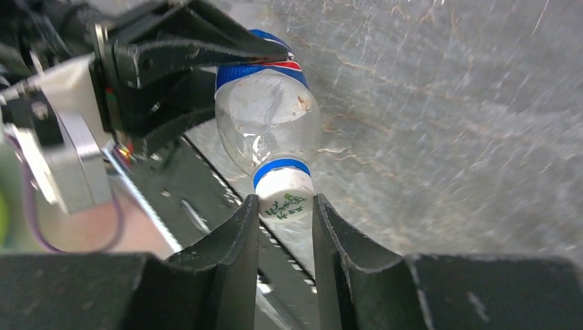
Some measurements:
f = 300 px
Please say distance from gripper finger tip until the white cap at column 284, row 189.
=> Something like 0.3 inches.
How far is it, along the gripper's heading, from the fingertips to the label at column 229, row 72?
=> It's 3.9 inches.
Left or right of the claw is the bottle at column 268, row 110?
=> Left, no doubt.
how far till the fingertips are even with the bottle at column 268, row 110
=> Estimated 2.3 inches.
left or right of the gripper, the label at column 229, row 72?
=> Left!
